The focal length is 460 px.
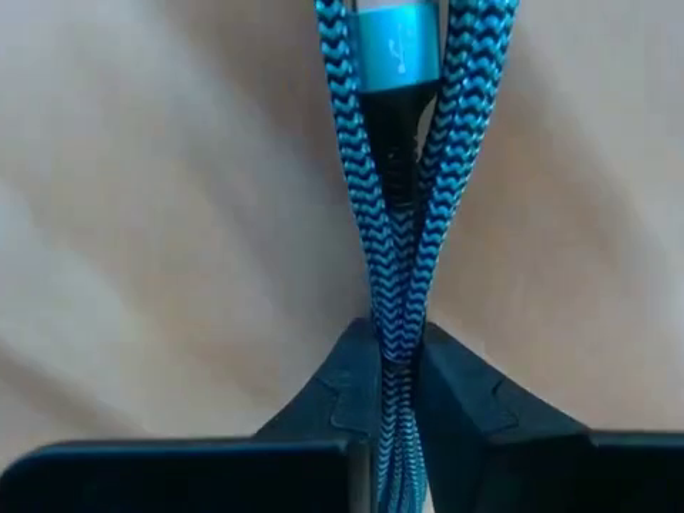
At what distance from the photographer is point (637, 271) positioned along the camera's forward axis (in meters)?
0.109

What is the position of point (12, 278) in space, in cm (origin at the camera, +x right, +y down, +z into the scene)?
(-7.6, 0.5, 10.8)

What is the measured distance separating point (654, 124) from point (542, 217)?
2.9 centimetres

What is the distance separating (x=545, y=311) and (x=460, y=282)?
0.024 meters

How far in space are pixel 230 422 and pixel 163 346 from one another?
0.030 m

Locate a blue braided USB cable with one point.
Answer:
(389, 185)

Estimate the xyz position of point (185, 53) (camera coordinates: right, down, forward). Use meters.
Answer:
(-0.029, -0.038, 0.087)

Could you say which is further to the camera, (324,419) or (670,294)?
(670,294)

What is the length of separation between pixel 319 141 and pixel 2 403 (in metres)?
0.112

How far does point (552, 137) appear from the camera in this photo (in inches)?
3.71

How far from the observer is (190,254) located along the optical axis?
10.6cm

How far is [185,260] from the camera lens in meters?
0.106

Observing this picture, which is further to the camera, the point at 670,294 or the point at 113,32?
the point at 670,294

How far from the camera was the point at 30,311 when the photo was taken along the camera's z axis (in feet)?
0.368

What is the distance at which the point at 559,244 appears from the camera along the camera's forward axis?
0.106 m

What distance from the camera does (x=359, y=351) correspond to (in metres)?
0.084

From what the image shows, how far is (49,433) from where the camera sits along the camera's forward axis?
5.14 inches
